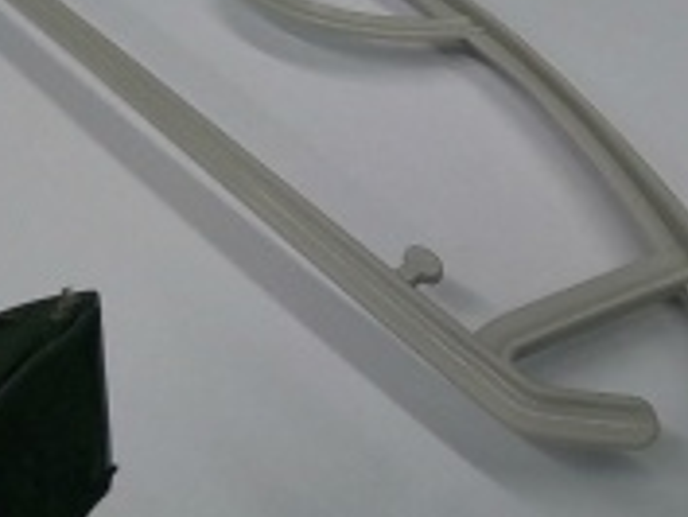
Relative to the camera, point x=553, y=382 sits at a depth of 7 inches.
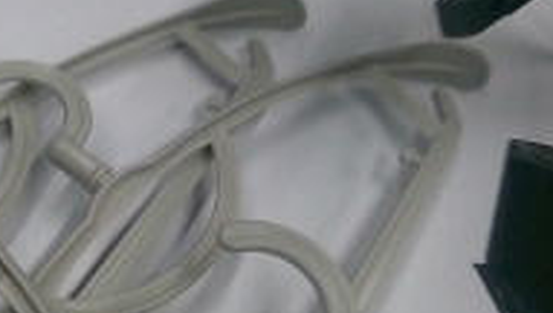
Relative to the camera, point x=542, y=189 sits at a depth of 4 inches.
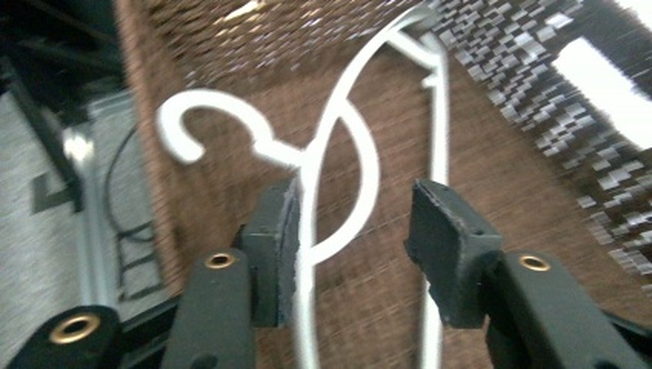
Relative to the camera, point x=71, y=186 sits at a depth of 39 inches.
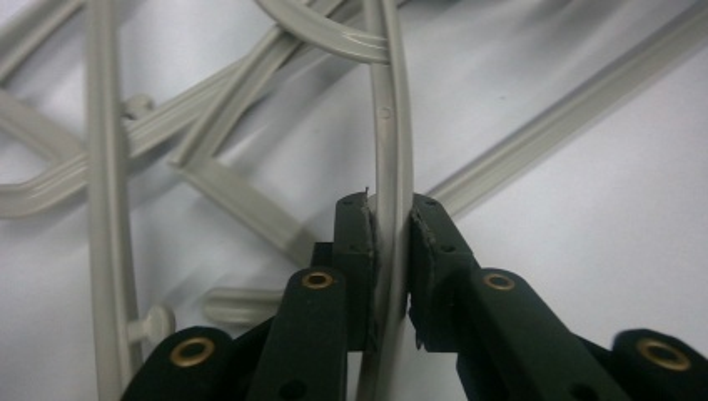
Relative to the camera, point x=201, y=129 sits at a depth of 4 inches.
